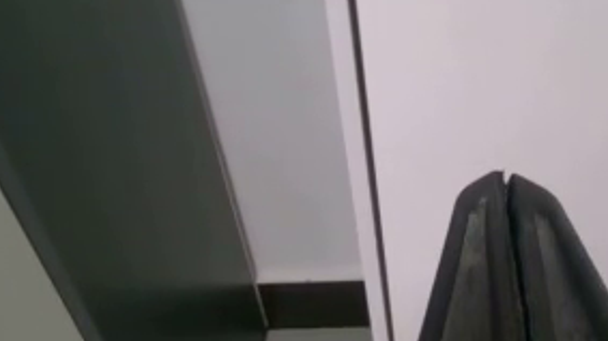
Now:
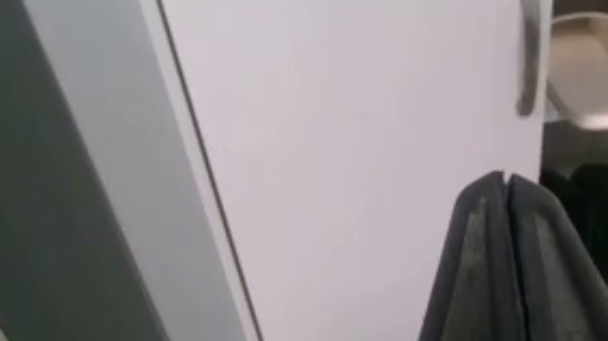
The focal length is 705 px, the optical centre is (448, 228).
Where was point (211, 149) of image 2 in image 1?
out of view
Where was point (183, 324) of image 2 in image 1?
[270, 226]
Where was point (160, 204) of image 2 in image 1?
[255, 36]
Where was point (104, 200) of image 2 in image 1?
[181, 19]
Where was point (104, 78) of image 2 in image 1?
out of view
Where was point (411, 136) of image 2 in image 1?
out of view
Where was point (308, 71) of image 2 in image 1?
out of view
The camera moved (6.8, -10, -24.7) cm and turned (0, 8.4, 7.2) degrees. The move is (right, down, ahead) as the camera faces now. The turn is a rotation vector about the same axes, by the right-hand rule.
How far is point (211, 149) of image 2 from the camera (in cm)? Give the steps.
In image 1: out of view, so can't triangulate
Estimated depth: about 46.3 cm
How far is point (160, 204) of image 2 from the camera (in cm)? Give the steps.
In image 1: (255, 36)
Lens distortion: small
With the camera's turn undone = (255, 36) rotated by (0, -8.4, -7.2) degrees = (114, 59)
Shift in y = 59 - 204 = -145 px
Pixels from centre = 59 - 228 = -169 px
Depth = (focal length * move down - pixels from centre * move ahead) / shift = (705 * (-10) - (-169) * (-24.7)) / (-145) = (-7050 - 4174.3) / (-145) = -11224.3 / (-145) = 77.4 cm
